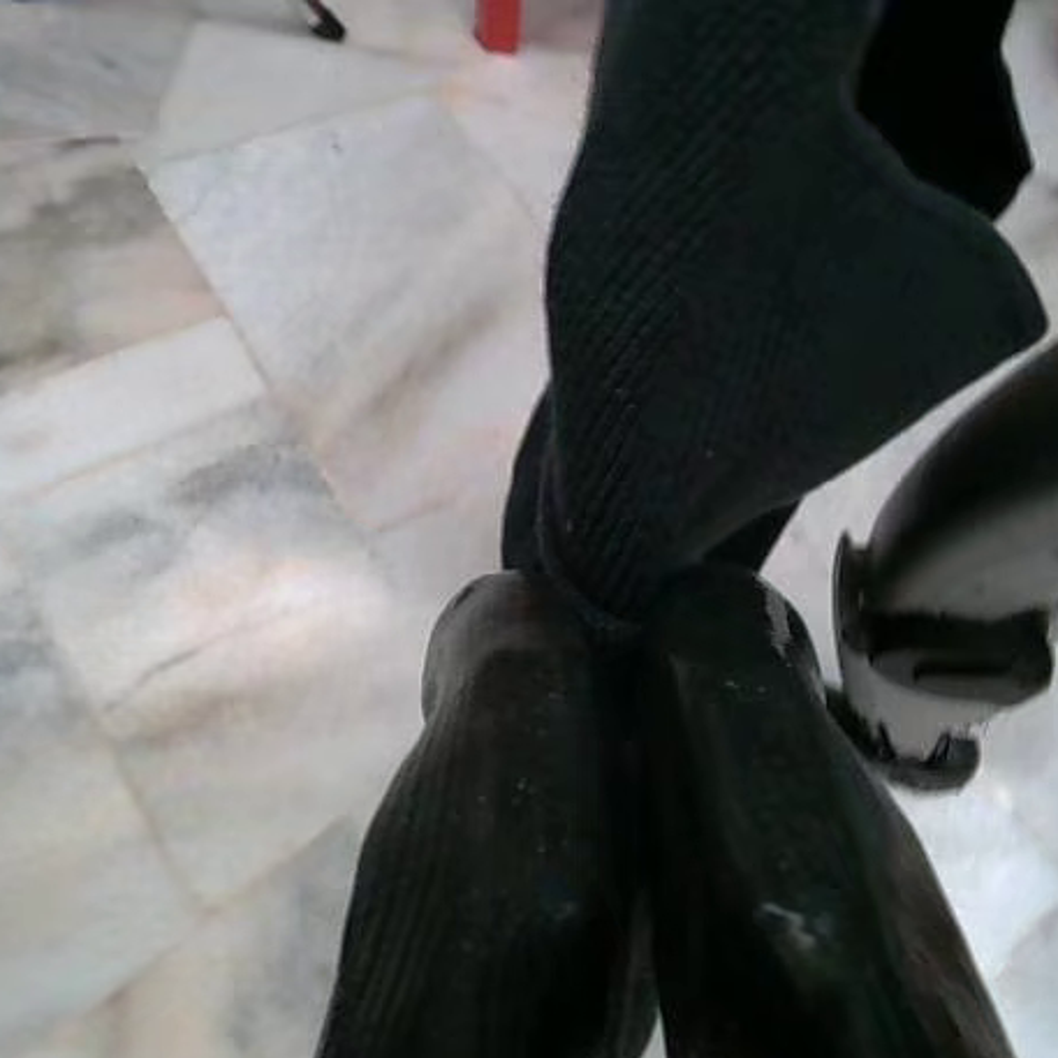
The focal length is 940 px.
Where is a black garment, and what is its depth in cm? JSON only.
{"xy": [769, 299], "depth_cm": 7.3}
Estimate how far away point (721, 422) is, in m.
0.076
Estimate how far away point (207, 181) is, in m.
1.009
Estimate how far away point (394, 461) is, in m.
0.873
